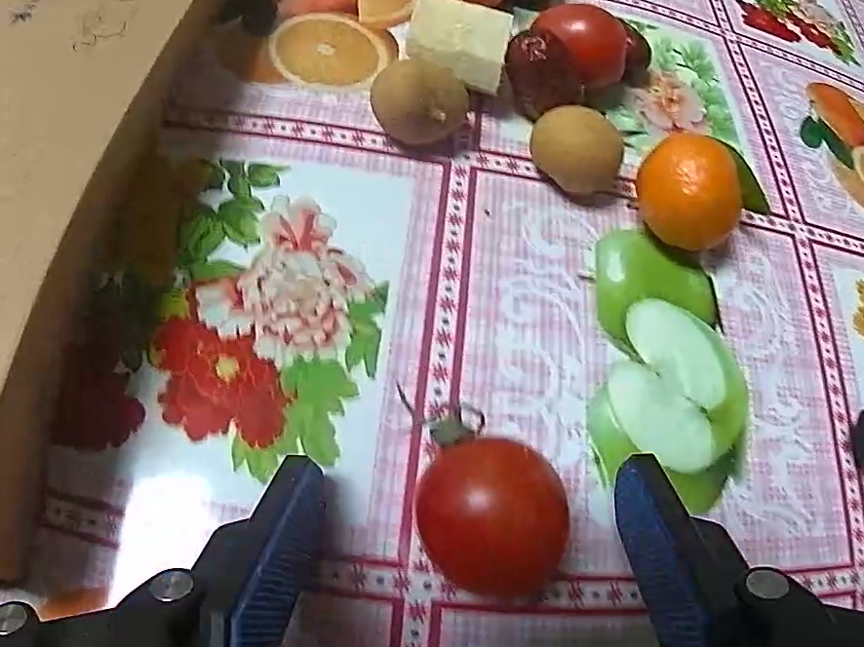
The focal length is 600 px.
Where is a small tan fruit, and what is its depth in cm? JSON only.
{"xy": [576, 144], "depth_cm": 16.7}
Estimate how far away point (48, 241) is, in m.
0.14
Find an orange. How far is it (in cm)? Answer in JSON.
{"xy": [690, 188], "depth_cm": 15.6}
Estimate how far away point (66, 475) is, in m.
0.11
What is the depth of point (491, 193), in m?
0.18
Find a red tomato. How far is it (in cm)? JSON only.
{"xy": [490, 500], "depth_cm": 10.1}
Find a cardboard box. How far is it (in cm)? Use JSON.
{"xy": [57, 8], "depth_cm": 17.9}
